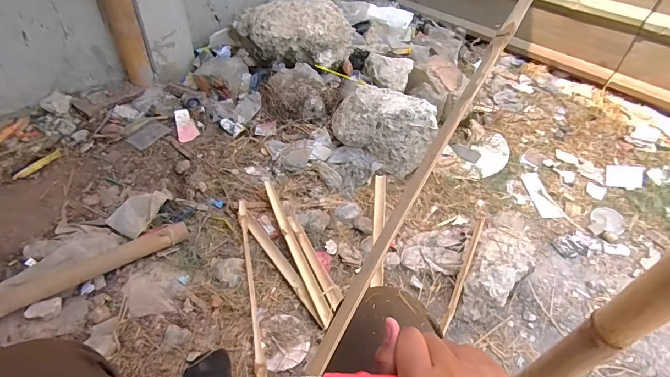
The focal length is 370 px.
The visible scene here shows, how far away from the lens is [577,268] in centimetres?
106.1

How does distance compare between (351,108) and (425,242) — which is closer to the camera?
(425,242)

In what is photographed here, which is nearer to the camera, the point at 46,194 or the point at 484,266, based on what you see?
the point at 484,266

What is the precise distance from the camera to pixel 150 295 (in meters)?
0.870

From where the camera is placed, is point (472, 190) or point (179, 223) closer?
point (179, 223)

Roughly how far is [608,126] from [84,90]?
1968 mm

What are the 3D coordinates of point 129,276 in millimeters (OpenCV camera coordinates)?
(-497, 213, 890)

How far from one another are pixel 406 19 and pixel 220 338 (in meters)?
1.562

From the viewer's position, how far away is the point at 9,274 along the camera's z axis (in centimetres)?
86.0

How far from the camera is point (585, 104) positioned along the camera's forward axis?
5.014 ft

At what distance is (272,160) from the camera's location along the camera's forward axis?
1215 millimetres

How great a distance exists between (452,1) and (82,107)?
5.974ft

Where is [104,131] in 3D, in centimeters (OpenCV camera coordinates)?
(-75.3, -18.6, 118.8)

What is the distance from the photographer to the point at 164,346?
790 mm

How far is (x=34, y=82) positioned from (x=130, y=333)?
91.0 cm

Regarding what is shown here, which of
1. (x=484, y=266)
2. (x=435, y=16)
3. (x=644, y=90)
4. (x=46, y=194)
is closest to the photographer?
(x=484, y=266)

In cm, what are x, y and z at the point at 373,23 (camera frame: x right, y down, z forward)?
(17.4, -75.6, 166.8)

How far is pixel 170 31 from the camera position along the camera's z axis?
1.336m

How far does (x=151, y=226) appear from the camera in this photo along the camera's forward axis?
3.208 feet

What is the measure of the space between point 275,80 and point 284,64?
0.398 ft

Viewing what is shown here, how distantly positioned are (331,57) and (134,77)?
73.3 cm

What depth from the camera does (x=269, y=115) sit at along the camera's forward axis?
1331 millimetres

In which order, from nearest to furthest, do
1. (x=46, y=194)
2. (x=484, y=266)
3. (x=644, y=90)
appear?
(x=484, y=266), (x=46, y=194), (x=644, y=90)
